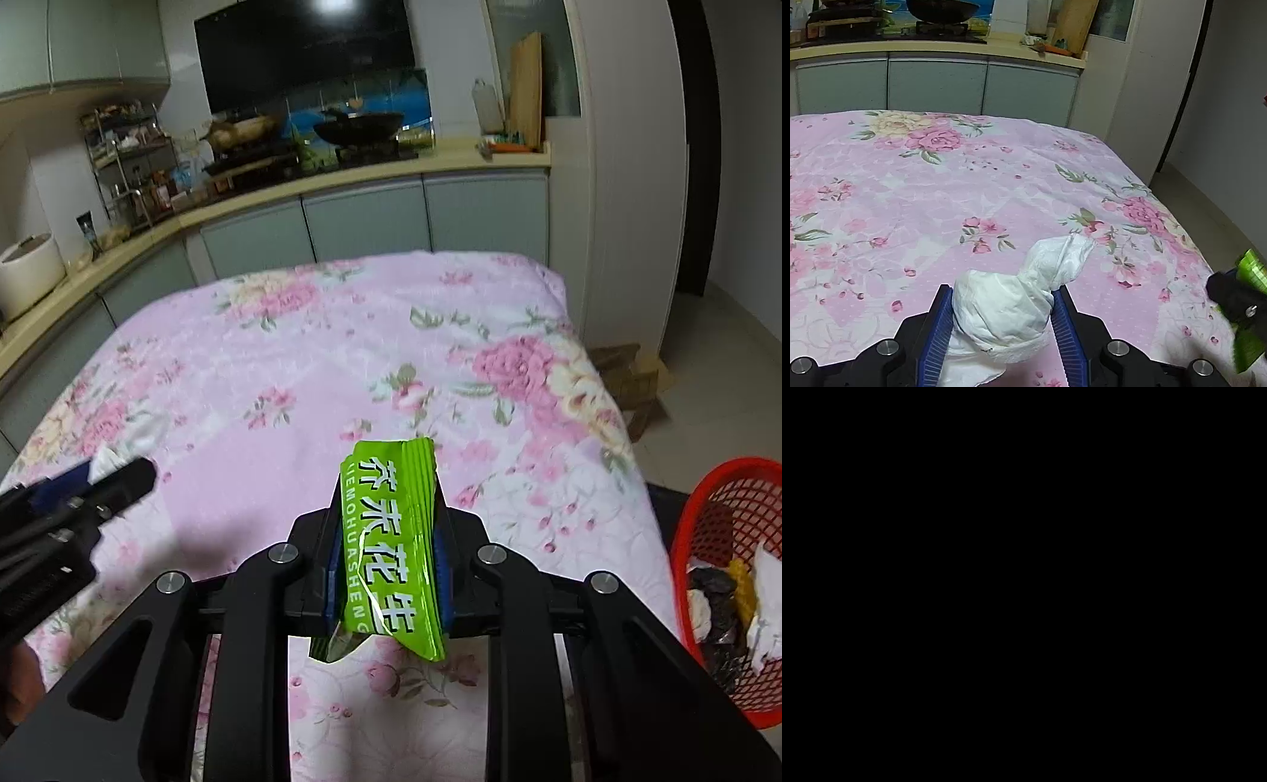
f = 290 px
- If I'm looking through this camera, how far away is the black wok at pixel (x=943, y=8)?
- 37.4 inches or so.
- What distance is the leaning wooden cutting board at pixel (x=1079, y=10) from the camera at?
- It's about 41.1 inches away.
- Estimate the true distance between the black wok at pixel (x=943, y=8) and the spot at (x=877, y=279).
- Straight line: 44.1 inches.
- Depth of the pink floral quilted cloth at pixel (x=886, y=210) from the viewer?
- Its depth is about 9.9 inches.
- Which of the spot at (x=1202, y=94) and the spot at (x=1070, y=320) is the camera farther from?
- The spot at (x=1202, y=94), by depth.
- camera to the spot at (x=1121, y=201) distance pls
- It's 13.8 inches away.
- How far is the spot at (x=841, y=263) from me, looking through this camera?
- Estimated at 7.5 inches.
- Estimate how far the pink floral quilted cloth at pixel (x=886, y=210) lies from the leaning wooden cutting board at pixel (x=1079, y=10) in the physical scene.
- I'd say 46.1 inches.
